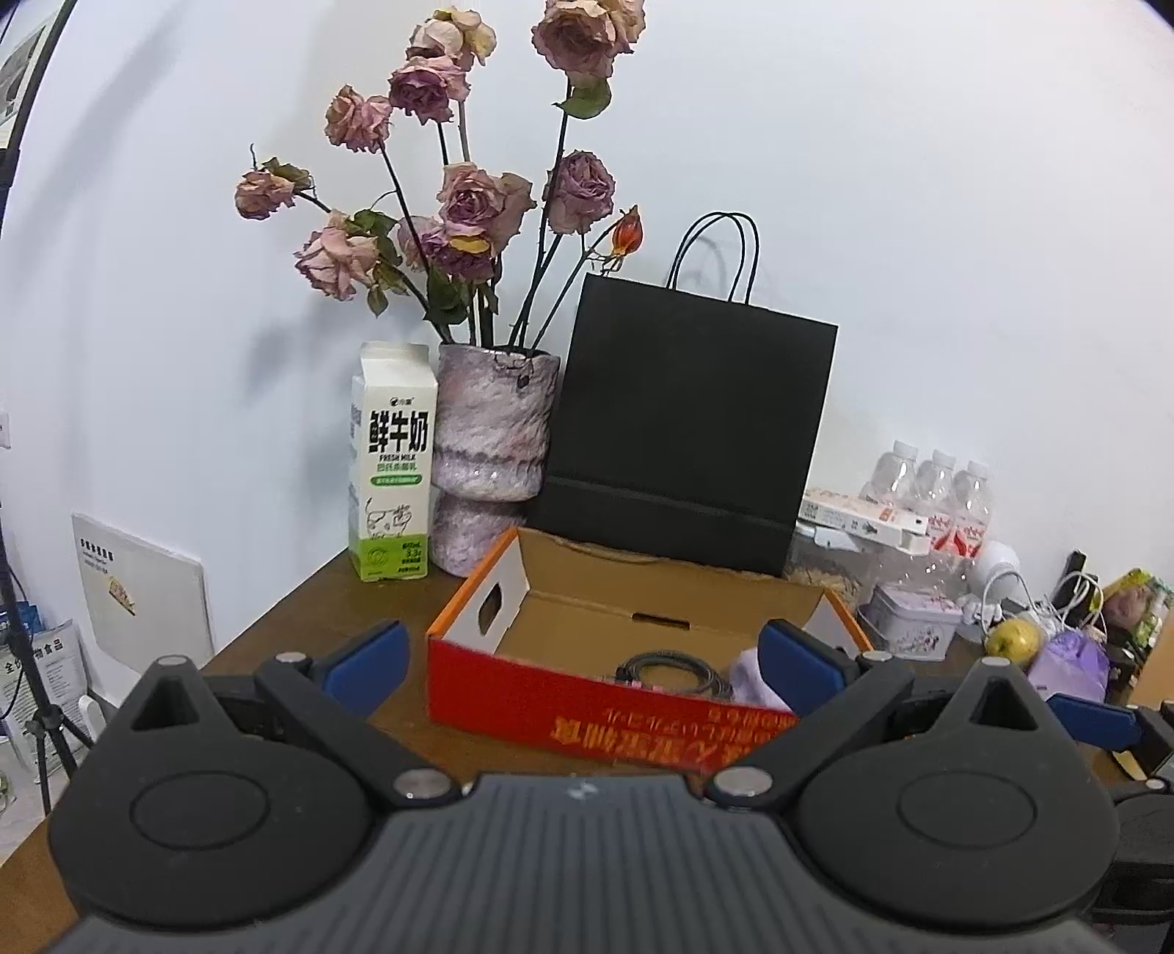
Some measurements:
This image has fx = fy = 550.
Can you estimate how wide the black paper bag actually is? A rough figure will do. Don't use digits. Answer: Ten inches
